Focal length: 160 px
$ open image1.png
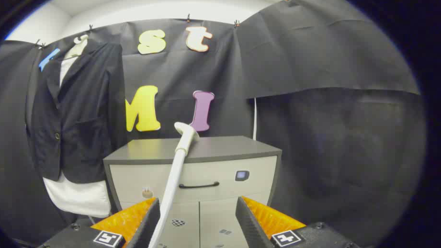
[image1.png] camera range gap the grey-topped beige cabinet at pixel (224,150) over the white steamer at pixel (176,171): 0.15 meters
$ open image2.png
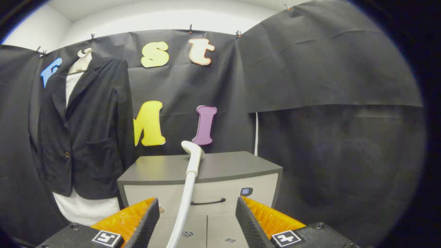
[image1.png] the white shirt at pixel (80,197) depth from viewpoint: 0.32 meters
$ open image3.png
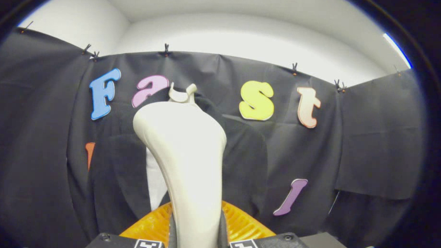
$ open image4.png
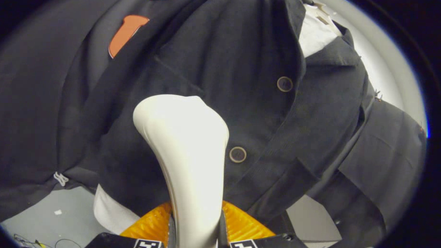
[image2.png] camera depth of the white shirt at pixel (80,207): 0.32 meters
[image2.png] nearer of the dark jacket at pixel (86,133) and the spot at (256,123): the dark jacket at pixel (86,133)
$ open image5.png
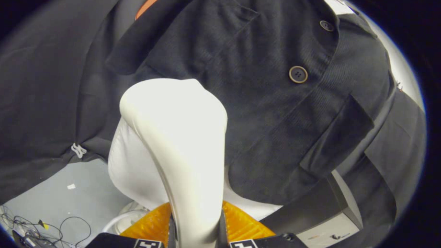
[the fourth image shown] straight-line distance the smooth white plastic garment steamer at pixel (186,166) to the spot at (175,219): 0.05 meters
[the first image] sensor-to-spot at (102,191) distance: 0.36 meters
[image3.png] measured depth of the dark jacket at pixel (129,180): 0.23 meters
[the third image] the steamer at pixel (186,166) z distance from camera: 0.11 meters
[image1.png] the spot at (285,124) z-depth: 0.81 meters
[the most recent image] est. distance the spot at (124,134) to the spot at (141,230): 0.15 meters
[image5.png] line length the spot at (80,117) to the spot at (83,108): 0.08 meters
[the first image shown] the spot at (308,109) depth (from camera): 0.66 meters
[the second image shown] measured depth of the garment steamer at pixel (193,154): 0.50 meters
